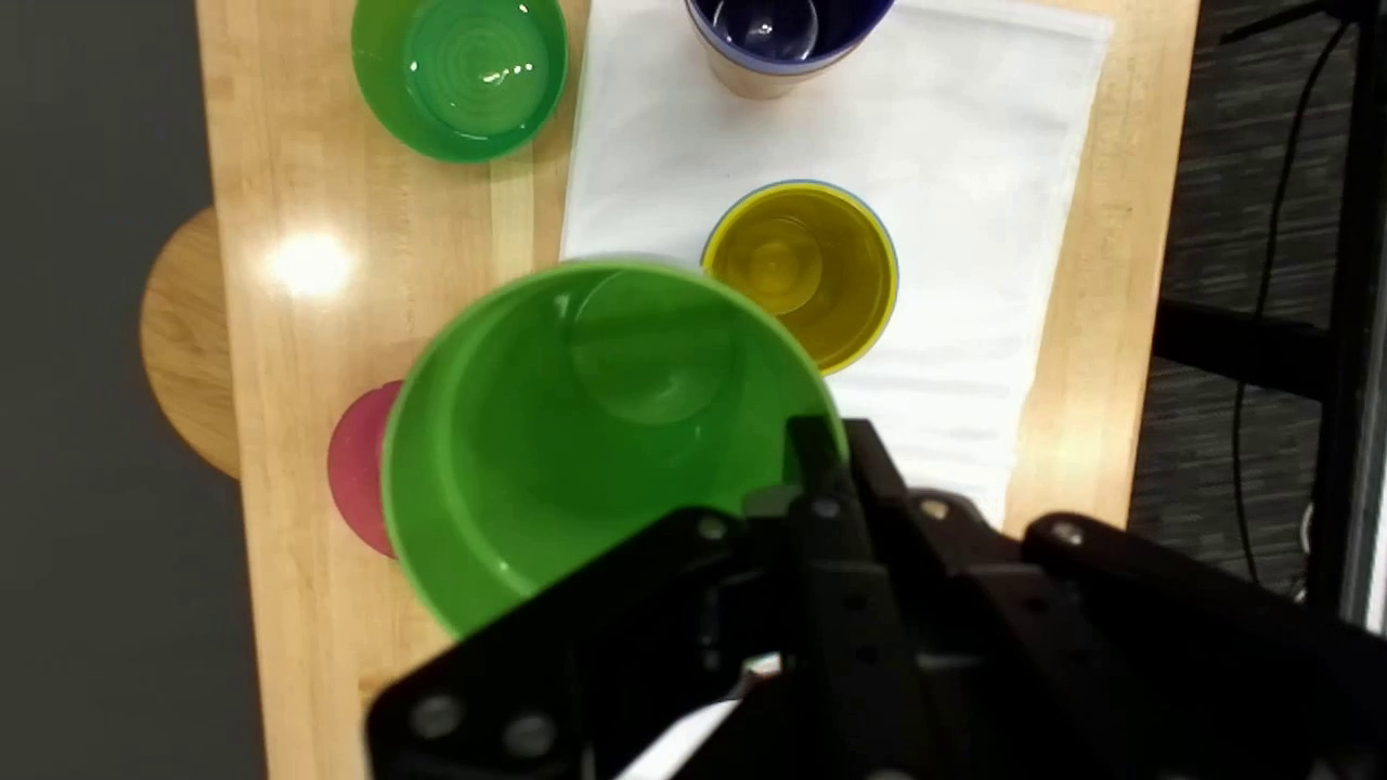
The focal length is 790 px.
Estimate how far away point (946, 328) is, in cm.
51.0
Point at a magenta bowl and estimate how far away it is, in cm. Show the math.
Location: (363, 471)
Endpoints: (359, 536), (365, 393)
Size in pixels = √((365 - 359)² + (536 - 393)²) = 143 px
Actual size ≈ 9.4 cm
Distance from the camera = focal length × actual size / size in pixels = 790 × 9.4 / 143 = 51.9 cm
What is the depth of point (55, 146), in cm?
133.9
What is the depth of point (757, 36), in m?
0.464
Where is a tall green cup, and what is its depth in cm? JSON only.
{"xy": [606, 455], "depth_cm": 24.8}
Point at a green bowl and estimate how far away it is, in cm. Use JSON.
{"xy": [477, 80], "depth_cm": 48.3}
